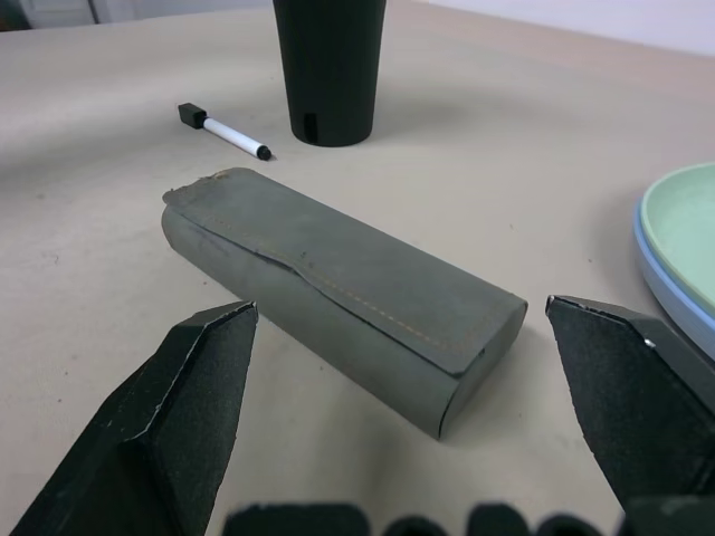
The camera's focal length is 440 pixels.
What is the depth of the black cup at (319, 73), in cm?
27.4
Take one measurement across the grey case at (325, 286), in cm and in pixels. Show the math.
Actual size ≈ 5.1 cm
Opposite edges: (292, 334), (368, 227)
Size in pixels = √((368 − 292)² + (334 − 227)²) = 131 px
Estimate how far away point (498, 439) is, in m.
0.140
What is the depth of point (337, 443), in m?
0.140
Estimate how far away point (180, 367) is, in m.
0.069
